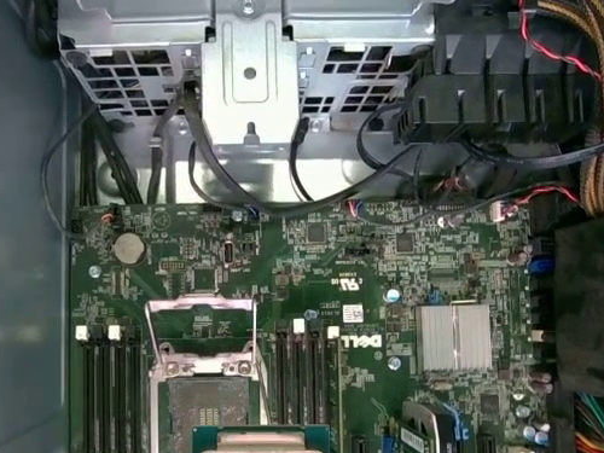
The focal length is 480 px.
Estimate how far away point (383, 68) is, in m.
0.27
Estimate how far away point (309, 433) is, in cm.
15.6
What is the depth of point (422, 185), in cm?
32.1
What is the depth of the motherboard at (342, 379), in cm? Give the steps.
Actual size: about 30.6 cm
Edge pixels: (70, 377), (550, 382)
Size in pixels = sqrt((550 - 70)^2 + (382 - 377)^2) = 480 px
Depth = focal length * actual size / size in pixels = 480 * 30.6 / 480 = 30.6 cm
